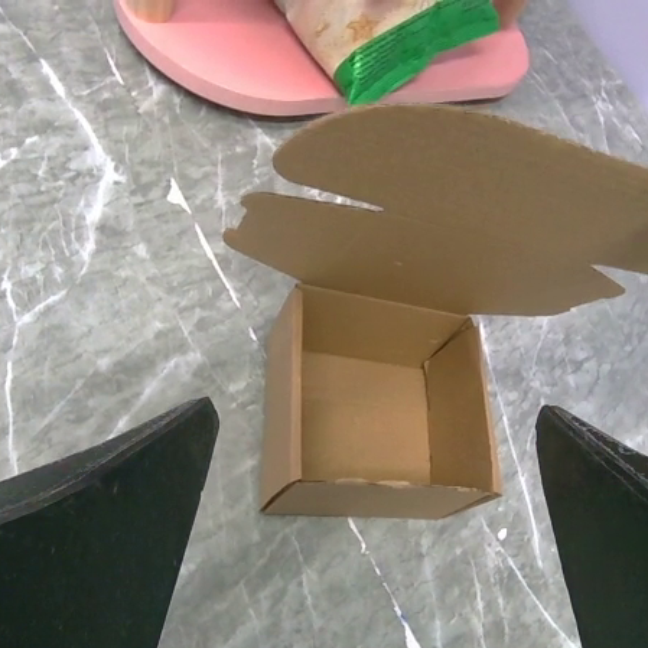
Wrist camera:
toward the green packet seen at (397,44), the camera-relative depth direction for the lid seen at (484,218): farther
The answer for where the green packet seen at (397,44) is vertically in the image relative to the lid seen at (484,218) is up.
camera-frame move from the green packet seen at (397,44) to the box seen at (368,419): 2 cm left, 27 cm down and 7 cm back
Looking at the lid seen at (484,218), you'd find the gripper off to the left in this shot.
